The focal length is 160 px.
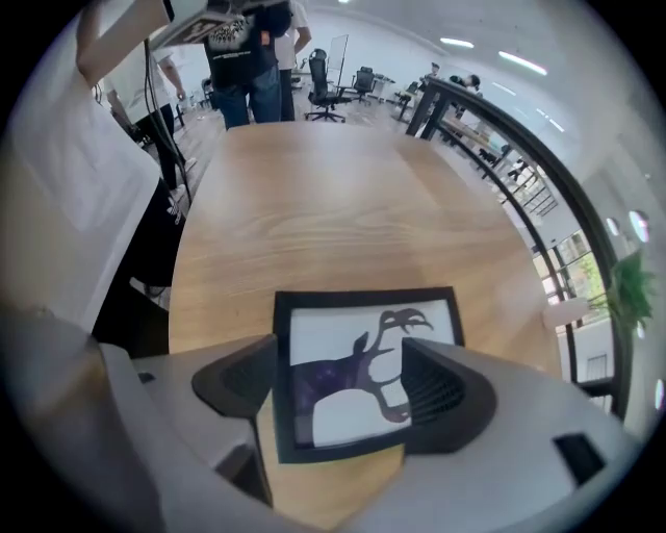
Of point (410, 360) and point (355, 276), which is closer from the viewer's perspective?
point (410, 360)

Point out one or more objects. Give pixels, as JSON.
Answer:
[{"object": "person", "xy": [245, 64]}]

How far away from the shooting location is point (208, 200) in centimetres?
18.4

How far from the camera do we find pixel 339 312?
15.0 centimetres

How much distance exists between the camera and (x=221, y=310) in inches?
5.13

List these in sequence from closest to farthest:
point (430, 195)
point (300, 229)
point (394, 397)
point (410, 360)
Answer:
point (410, 360) → point (394, 397) → point (300, 229) → point (430, 195)

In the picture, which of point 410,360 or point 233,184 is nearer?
point 410,360

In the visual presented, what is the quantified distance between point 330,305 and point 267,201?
16.2 centimetres

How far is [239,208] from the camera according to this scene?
187mm

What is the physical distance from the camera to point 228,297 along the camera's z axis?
0.138m

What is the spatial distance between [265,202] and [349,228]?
12.0 centimetres

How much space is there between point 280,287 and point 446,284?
0.693ft

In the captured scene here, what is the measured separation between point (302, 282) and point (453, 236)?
0.264 meters

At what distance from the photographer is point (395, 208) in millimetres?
239

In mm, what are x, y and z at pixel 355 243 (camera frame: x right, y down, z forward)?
(23, -25, 194)

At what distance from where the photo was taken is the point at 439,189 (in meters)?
0.306

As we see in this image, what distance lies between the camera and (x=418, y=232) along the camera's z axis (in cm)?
22.5

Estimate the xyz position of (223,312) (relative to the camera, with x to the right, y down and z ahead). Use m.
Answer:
(-0.110, 0.049, 0.130)
